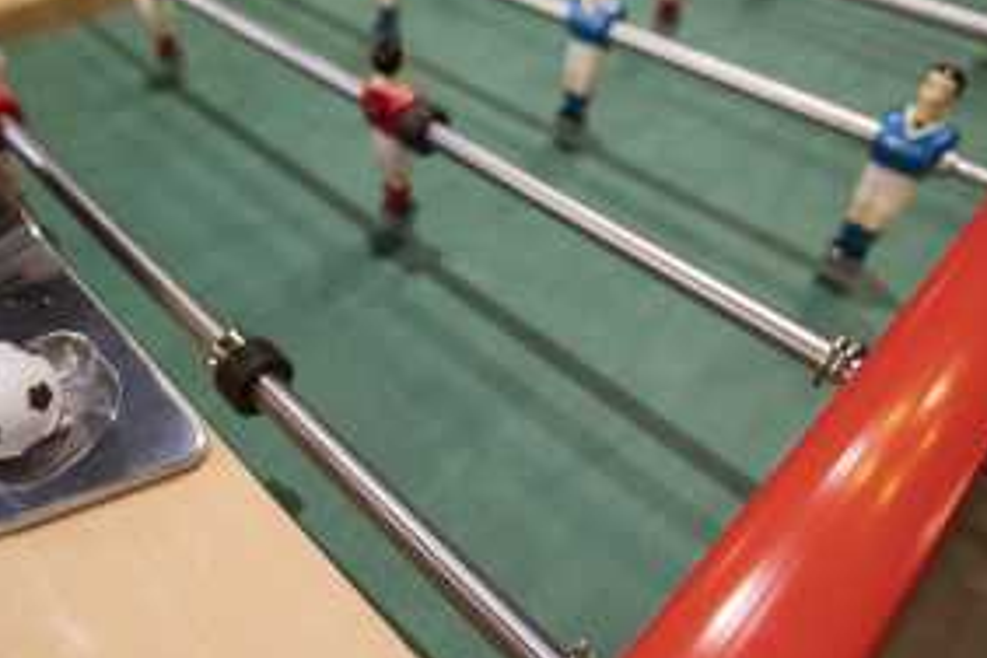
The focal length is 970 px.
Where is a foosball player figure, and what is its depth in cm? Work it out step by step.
Position in the image: (894, 169)
Edge pixels: (827, 285), (957, 68)
Span in the image = √((957 - 827)² + (285 - 68)²) = 253 px
Actual span ≈ 10.6 cm
Depth = focal length × actual span / span in the image = 970 × 10.6 / 253 = 40.6 cm
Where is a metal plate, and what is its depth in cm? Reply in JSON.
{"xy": [64, 470], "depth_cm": 26.9}
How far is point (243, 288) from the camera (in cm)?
46.0
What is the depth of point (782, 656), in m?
0.209
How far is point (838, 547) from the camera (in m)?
0.223
